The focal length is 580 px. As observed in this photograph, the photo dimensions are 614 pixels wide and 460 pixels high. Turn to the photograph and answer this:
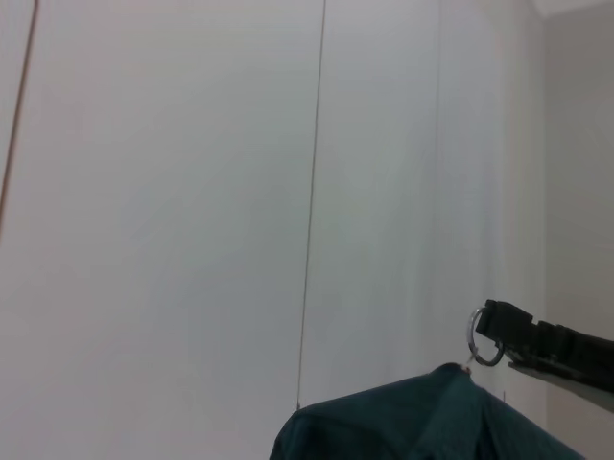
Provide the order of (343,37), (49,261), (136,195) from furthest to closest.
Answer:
(343,37)
(136,195)
(49,261)

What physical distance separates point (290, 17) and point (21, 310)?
467 mm

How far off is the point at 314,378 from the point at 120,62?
42.6cm

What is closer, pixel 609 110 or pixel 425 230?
pixel 425 230

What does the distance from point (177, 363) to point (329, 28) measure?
1.592ft

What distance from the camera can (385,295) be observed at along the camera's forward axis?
871mm

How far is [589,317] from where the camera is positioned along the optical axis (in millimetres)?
1527

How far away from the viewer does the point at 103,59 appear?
0.502 m

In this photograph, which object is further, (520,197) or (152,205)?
(520,197)

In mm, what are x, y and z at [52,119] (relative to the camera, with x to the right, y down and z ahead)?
(-194, -89, 462)

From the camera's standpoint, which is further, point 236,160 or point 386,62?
point 386,62

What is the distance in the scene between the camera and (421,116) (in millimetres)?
1001

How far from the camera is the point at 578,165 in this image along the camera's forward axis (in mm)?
1602

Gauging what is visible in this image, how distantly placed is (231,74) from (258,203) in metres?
0.142

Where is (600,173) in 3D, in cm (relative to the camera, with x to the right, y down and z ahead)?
(79.3, -15.6, 156.3)

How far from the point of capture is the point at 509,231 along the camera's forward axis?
1.359 m

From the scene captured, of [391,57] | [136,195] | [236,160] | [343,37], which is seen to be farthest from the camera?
[391,57]

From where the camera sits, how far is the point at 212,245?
594mm

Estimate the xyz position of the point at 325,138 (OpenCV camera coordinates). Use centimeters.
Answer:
(3.3, -12.4, 76.6)

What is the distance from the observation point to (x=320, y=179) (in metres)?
0.753

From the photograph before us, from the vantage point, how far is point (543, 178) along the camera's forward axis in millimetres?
1610

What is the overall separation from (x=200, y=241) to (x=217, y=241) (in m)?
0.024

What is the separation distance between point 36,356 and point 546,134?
155.5 cm
